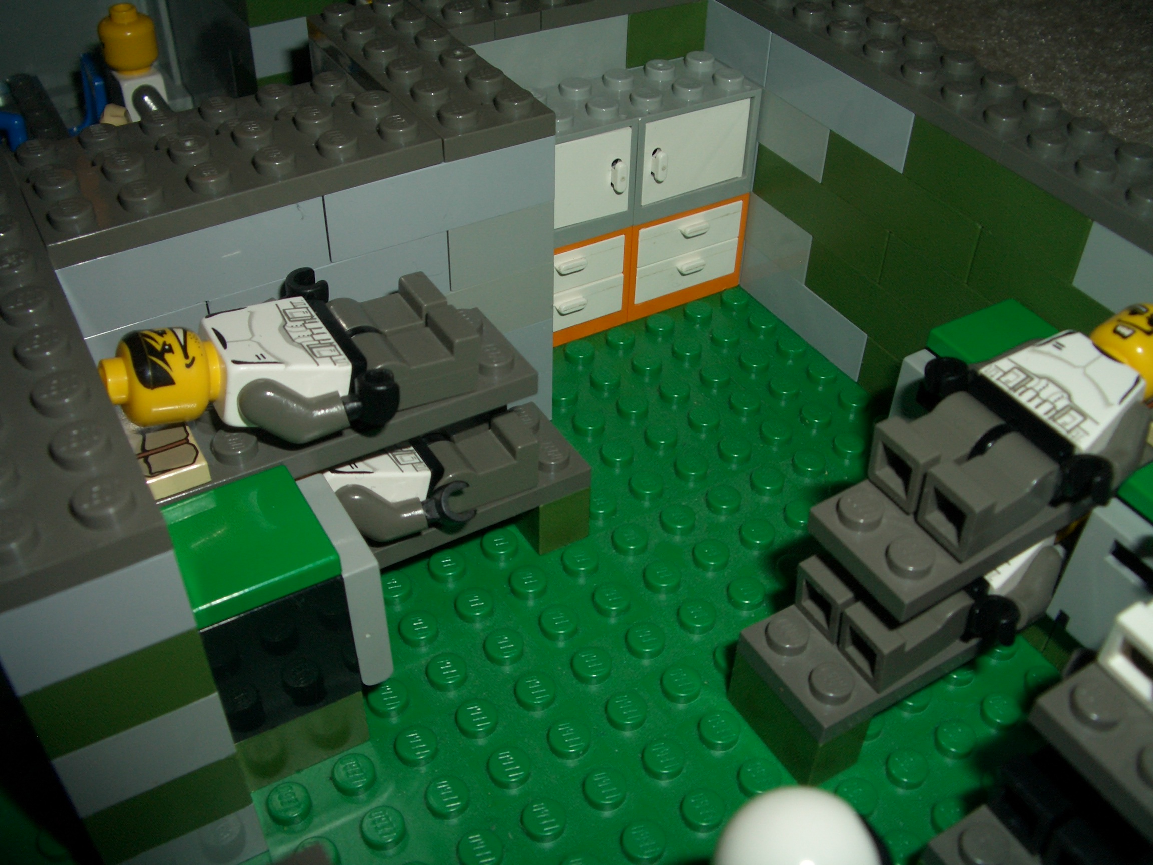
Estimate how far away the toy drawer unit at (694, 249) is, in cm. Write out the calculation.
Opposite edges: (748, 194), (627, 320)
Real size ≈ 3.1 cm
Size in pixels = sqrt((748 - 627)^2 + (320 - 194)^2) = 175 px
Focal length ≈ 1160 px
Distance from the camera = focal length * real size / size in pixels = 1160 * 3.1 / 175 = 20.5 cm
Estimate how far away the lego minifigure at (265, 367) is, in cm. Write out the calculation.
Opposite edges: (127, 418), (456, 309)
Real size ≈ 3.9 cm
Size in pixels = sqrt((456 - 127)^2 + (418 - 309)^2) = 347 px
Distance from the camera = focal length * real size / size in pixels = 1160 * 3.9 / 347 = 13.0 cm
